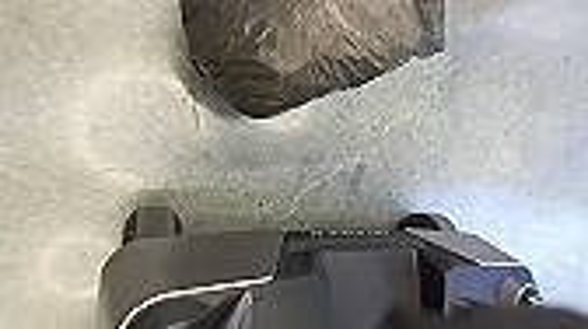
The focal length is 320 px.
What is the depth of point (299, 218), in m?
0.66
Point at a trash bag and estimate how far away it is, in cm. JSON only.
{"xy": [281, 50], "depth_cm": 37.0}
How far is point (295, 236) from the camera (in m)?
0.45
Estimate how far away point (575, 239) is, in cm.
118.0
